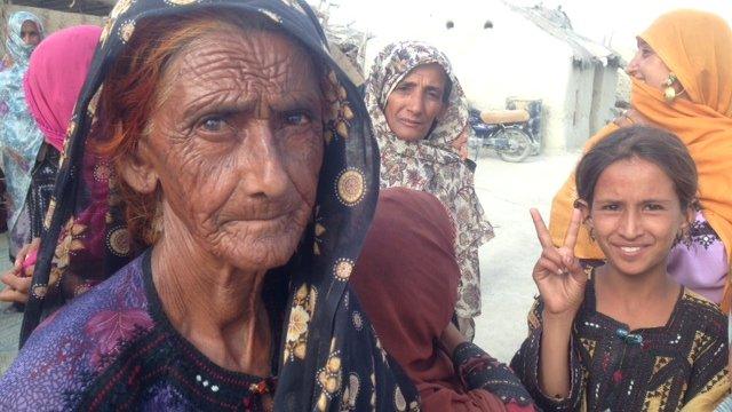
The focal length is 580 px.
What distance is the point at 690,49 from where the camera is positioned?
2.80m

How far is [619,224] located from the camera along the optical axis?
6.75 feet

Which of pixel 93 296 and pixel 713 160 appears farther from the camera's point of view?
pixel 713 160

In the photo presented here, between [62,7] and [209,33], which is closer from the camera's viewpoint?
[209,33]

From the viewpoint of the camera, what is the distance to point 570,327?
6.50ft

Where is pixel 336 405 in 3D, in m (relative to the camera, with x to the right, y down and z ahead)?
(-0.06, 0.40, 1.17)

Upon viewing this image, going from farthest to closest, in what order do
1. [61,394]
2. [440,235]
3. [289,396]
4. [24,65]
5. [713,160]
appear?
[24,65] > [713,160] > [440,235] > [289,396] > [61,394]

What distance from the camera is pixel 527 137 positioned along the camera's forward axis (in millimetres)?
15945

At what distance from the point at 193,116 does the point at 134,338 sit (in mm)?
430

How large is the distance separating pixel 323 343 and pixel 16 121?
450 cm

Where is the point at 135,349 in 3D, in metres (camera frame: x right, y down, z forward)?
(-0.43, 0.27, 1.08)

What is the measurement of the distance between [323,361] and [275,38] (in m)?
0.64

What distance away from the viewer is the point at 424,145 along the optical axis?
12.0 ft

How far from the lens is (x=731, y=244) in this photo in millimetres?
2365

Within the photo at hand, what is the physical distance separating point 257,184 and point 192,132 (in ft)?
0.53

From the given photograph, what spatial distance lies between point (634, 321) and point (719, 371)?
29cm

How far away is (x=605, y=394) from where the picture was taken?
1.95 meters

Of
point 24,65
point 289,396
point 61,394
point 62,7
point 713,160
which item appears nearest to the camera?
point 61,394

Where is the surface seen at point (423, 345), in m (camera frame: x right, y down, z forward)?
(0.15, 0.35, 1.47)

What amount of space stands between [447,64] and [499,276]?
3.13 m

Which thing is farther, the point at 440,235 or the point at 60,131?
the point at 60,131

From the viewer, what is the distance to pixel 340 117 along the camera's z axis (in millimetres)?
1270

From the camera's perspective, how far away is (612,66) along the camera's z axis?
21.6 meters
